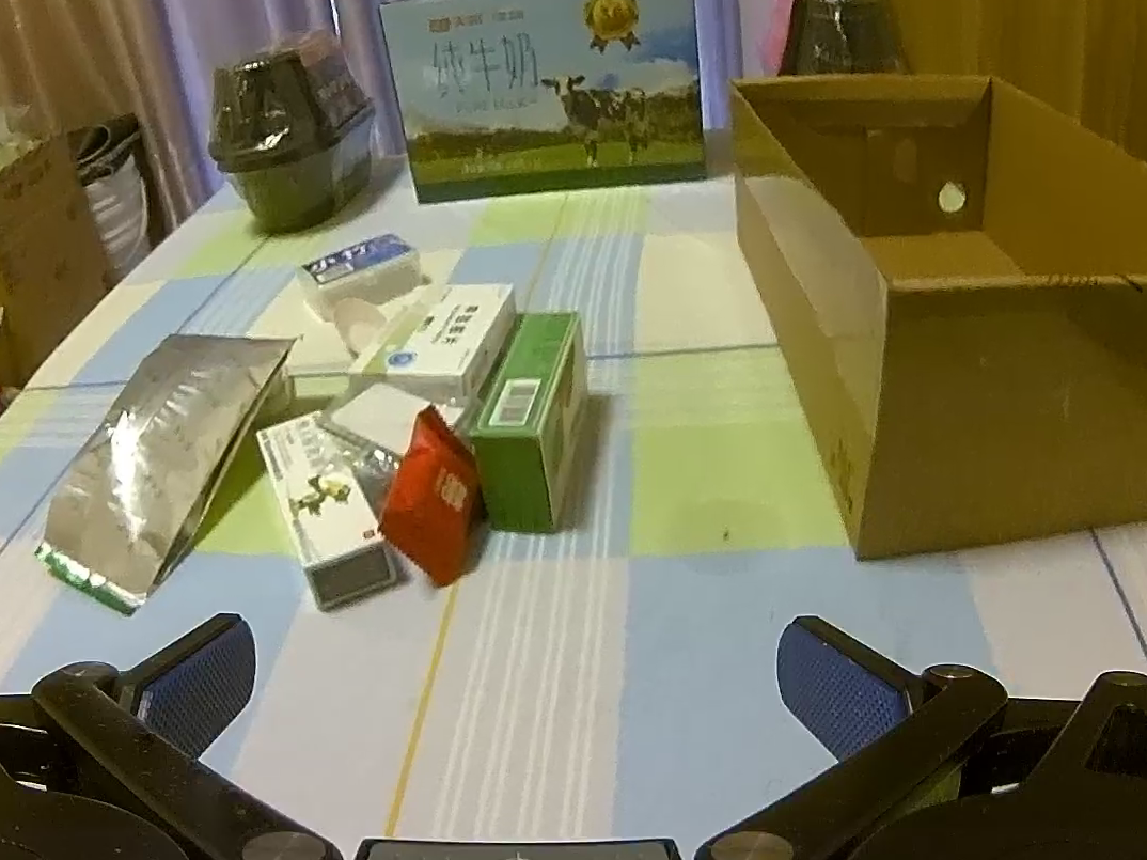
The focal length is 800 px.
Input: Choose down or up: on screen, which way is the white medicine box @ 440,339 from the dark bowl-shaped container @ 291,141?
[A] down
[B] up
Output: A
Input: Measured from the milk carton case @ 547,82, is the silver foil bag @ 168,446 up or down in the camera frame?
[A] up
[B] down
Output: B
Input: In the wrist camera image, does the silver foil bag @ 168,446 need to be moved right or left to be at the open cardboard box @ 1001,323?
[A] left
[B] right
Output: B
Input: Choose right or left: where is the green box @ 533,403 relative to the open cardboard box @ 1001,323 in the photo?
[A] right
[B] left
Output: B
Input: left or right: which way does the milk carton case @ 547,82 go to reach the dark bowl-shaped container @ 291,141?
[A] left
[B] right
Output: A
Input: Seen from the wrist camera, is moving the white medicine box @ 440,339 toward the open cardboard box @ 1001,323 a move to the right or to the left?
[A] left
[B] right
Output: B
